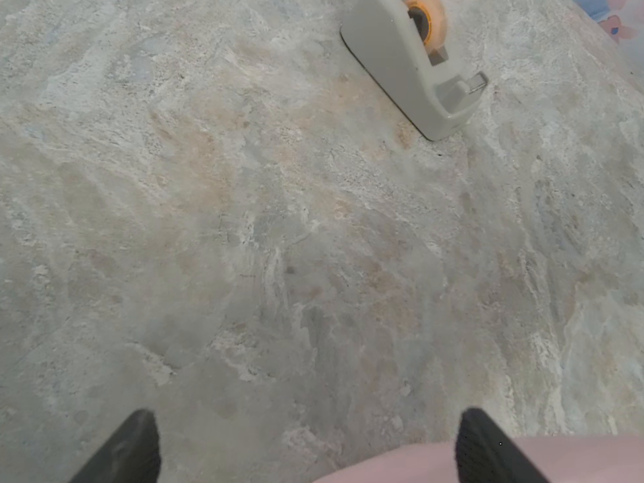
Prompt: What's the along-axis gap between the gripper tips and the beige tape dispenser seen at x=416, y=53?
Response: Close to 26.3 centimeters.

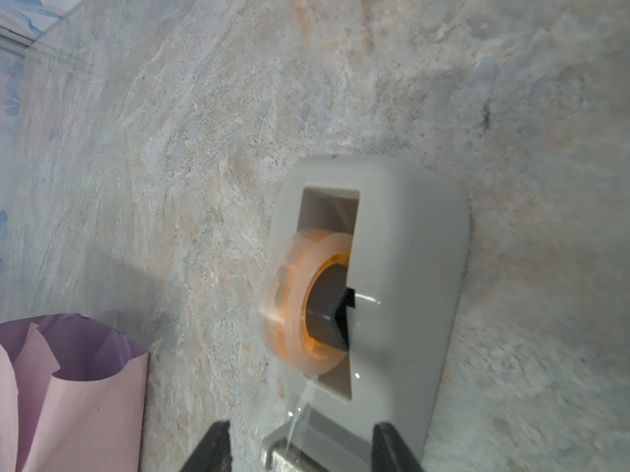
Prompt: What's the along-axis gap between the gripper tips and the paper seen at x=67, y=417?
Response: Close to 9.4 centimeters.

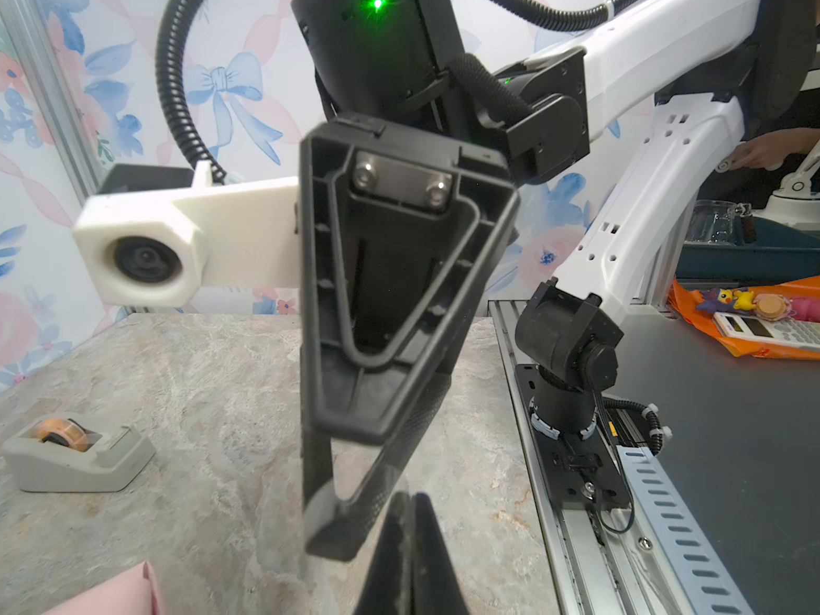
Prompt: What's the along-axis gap between the gripper tips and the beige tape dispenser seen at x=77, y=459?
Response: Close to 19.1 centimeters.

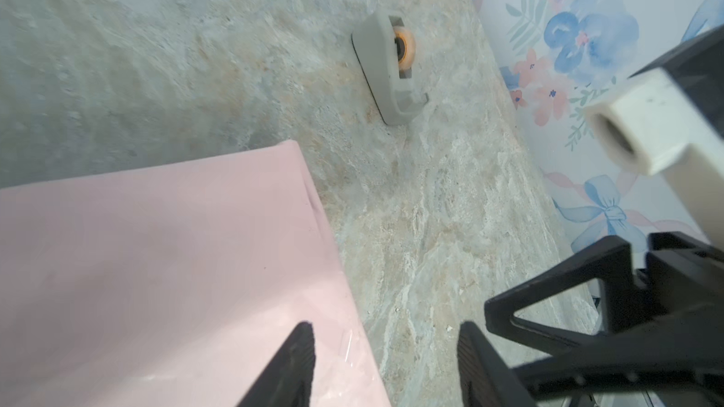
Prompt: What's the along-axis gap between the gripper tips and the tape dispenser seen at x=387, y=74?
Response: Close to 28.8 centimeters.

